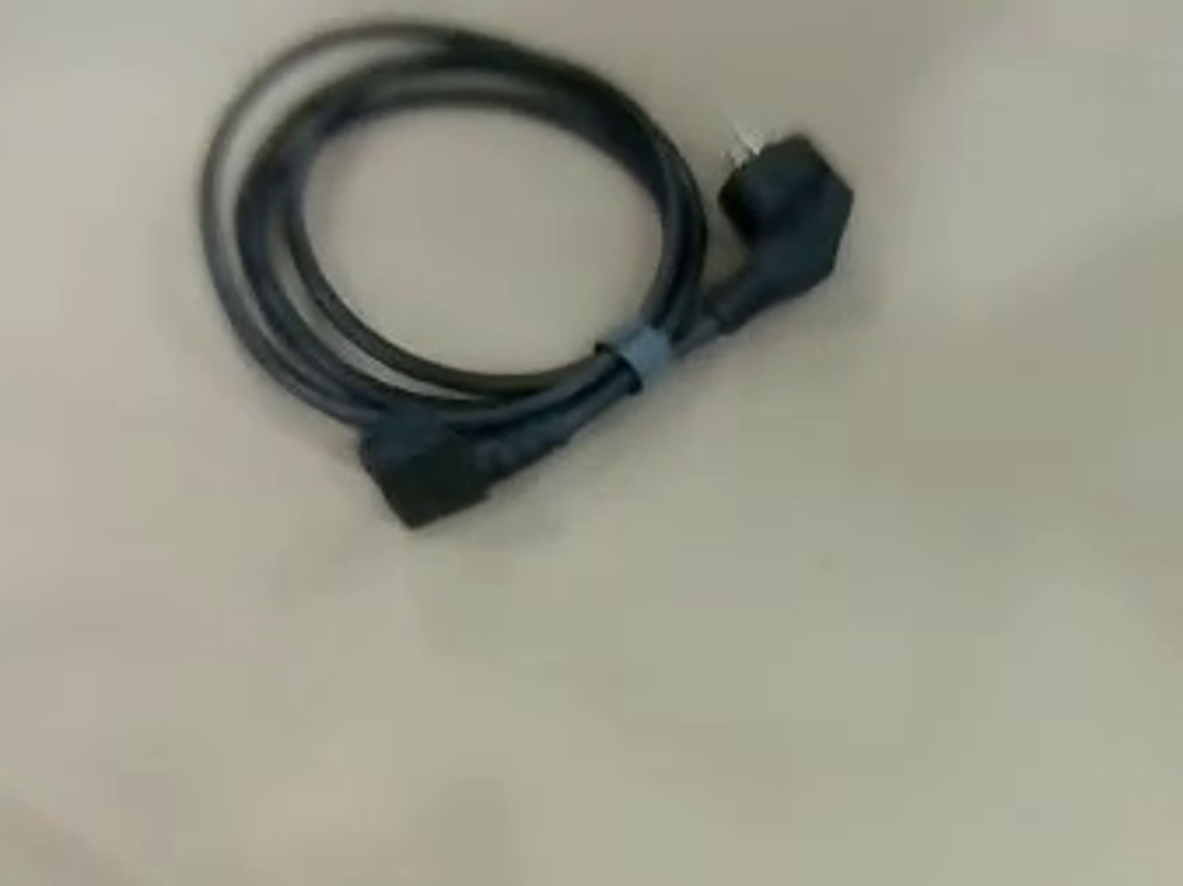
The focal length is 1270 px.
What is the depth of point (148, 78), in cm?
37.3
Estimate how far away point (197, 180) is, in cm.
36.6
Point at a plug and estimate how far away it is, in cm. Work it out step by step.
Position in the image: (785, 194)
Edge pixels: (736, 230), (841, 240)
Apparent span = √((841 − 736)² + (240 − 230)²) = 105 px
Physical span ≈ 3.1 cm
Distance = focal length × physical span / apparent span = 1270 × 3.1 / 105 = 37.5 cm
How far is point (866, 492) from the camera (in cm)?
36.8
